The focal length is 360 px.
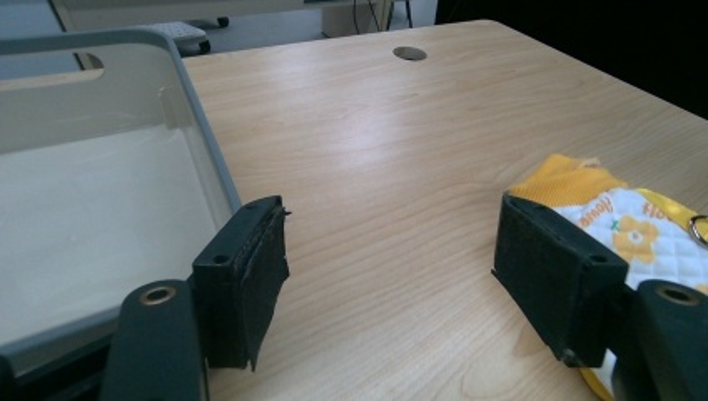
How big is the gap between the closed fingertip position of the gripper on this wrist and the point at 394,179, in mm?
211

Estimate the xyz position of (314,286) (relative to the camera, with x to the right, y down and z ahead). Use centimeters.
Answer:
(-2.6, 5.6, 23.8)

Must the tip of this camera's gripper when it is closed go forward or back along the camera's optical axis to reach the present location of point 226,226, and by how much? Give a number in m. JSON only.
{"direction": "back", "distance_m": 0.031}

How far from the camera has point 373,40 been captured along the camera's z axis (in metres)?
0.547

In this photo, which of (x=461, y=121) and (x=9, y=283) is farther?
(x=461, y=121)

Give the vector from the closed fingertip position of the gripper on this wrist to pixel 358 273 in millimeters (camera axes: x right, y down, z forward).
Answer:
(-7, 42, 135)

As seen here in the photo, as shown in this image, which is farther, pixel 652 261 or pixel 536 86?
pixel 536 86

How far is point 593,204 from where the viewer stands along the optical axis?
21.8 centimetres

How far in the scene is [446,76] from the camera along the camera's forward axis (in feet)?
1.574

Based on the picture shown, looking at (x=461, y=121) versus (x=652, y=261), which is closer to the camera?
(x=652, y=261)

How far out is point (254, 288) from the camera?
7.6 centimetres

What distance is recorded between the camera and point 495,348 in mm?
218

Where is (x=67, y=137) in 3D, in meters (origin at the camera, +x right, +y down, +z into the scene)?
(-0.253, -0.056, 0.317)

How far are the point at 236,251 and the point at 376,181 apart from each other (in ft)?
0.824

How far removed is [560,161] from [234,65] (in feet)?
1.248

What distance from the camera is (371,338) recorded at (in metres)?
0.216

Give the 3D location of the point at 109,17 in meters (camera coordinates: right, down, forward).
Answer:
(-0.772, -0.577, 1.132)

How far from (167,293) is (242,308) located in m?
0.014

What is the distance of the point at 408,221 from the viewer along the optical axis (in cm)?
28.6

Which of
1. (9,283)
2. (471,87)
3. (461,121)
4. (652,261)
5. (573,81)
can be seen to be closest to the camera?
(652,261)

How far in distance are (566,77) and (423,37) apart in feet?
0.716

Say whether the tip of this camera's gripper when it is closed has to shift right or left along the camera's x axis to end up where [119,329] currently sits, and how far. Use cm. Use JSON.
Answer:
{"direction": "left", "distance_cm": 4.7}

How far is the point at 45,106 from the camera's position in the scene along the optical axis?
0.971 ft

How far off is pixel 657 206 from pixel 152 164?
36.7 cm

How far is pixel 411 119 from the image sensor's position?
39.6cm

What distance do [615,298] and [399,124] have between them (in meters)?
0.334

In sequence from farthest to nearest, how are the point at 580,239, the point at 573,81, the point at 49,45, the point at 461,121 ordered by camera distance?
the point at 573,81 → the point at 461,121 → the point at 49,45 → the point at 580,239
